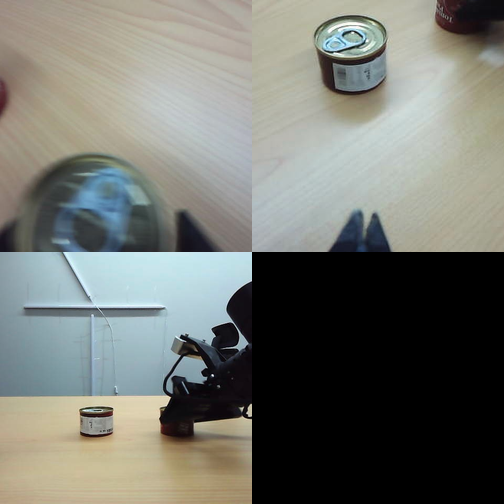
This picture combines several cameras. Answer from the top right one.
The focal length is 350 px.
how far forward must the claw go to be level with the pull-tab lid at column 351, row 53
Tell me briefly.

Roughly 163 mm ahead of the tips.

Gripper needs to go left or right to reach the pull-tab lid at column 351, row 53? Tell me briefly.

left

